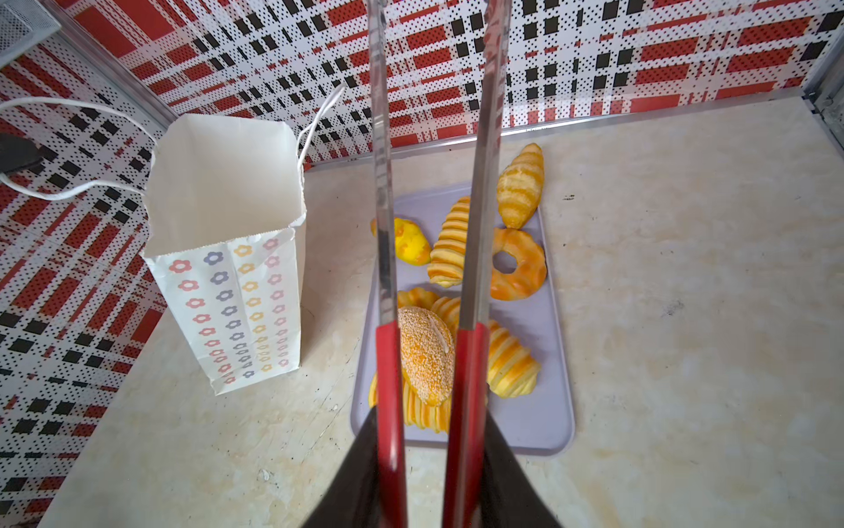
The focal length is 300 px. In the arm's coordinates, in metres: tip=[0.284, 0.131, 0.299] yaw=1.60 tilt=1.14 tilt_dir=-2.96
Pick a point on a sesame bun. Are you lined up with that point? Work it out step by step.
Sesame bun: pixel (426, 336)
Spot straight below the gripper: (424, 426)
Offset right in the image ≈ -0.061 m
Offset up in the image ≈ 0.111 m
Image right, in the arm's axes = (cos(yaw), sin(yaw)) = (cos(1.60), sin(1.60)) = (-0.029, 1.000)
Image up, in the arm's axes = (-sin(yaw), cos(yaw)) = (-1.000, -0.029)
Move = offset right × image right + offset up × image up = -0.061 × (-0.029, 1.000) + 0.111 × (-1.000, -0.029) = (-0.109, -0.064) m
Goal = tip + move = (0.284, 0.131) + (-0.109, -0.064) = (0.175, 0.067) m
Length of the move = √((-0.109)² + (-0.064)²) = 0.126 m
Lined up (within 0.02 m)? 0.126 ≥ 0.02, so no
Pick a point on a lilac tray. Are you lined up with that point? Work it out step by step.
Lilac tray: pixel (534, 419)
Spot straight below the gripper: (424, 426)
Offset right in the image ≈ 0.032 m
Offset up in the image ≈ 0.045 m
Image right, in the arm's axes = (cos(yaw), sin(yaw)) = (cos(1.60), sin(1.60)) = (-0.029, 1.000)
Image up, in the arm's axes = (-sin(yaw), cos(yaw)) = (-1.000, -0.029)
Move = offset right × image right + offset up × image up = 0.032 × (-0.029, 1.000) + 0.045 × (-1.000, -0.029) = (-0.046, 0.031) m
Goal = tip + move = (0.284, 0.131) + (-0.046, 0.031) = (0.238, 0.162) m
Length of the move = √((-0.046)² + 0.031²) = 0.055 m
Lined up (within 0.02 m)? 0.055 ≥ 0.02, so no
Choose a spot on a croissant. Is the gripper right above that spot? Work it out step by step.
Croissant: pixel (520, 182)
Spot straight below the gripper: (424, 426)
Offset right in the image ≈ 0.074 m
Offset up in the image ≈ 0.317 m
Image right, in the arm's axes = (cos(yaw), sin(yaw)) = (cos(1.60), sin(1.60)) = (-0.029, 1.000)
Image up, in the arm's axes = (-sin(yaw), cos(yaw)) = (-1.000, -0.029)
Move = offset right × image right + offset up × image up = 0.074 × (-0.029, 1.000) + 0.317 × (-1.000, -0.029) = (-0.319, 0.065) m
Goal = tip + move = (0.284, 0.131) + (-0.319, 0.065) = (-0.035, 0.196) m
Length of the move = √((-0.319)² + 0.065²) = 0.326 m
Lined up (within 0.02 m)? 0.326 ≥ 0.02, so no
